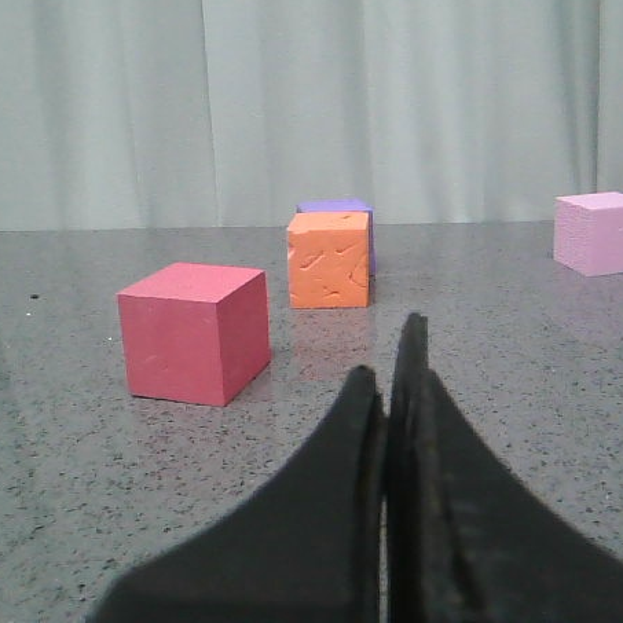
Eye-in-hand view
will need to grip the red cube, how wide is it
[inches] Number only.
3.2
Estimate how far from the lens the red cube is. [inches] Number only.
14.1
